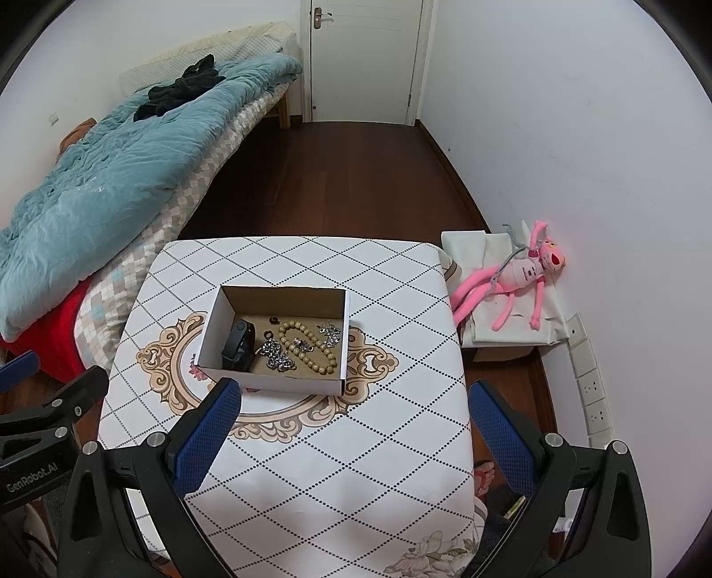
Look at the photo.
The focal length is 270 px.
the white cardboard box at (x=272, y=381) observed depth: 0.30 m
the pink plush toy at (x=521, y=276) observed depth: 0.71 m
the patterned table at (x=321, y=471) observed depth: 0.28 m
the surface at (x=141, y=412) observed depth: 0.29 m
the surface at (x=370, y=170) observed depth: 1.46 m
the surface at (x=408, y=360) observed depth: 0.37 m
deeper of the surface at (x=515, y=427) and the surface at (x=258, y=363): the surface at (x=258, y=363)
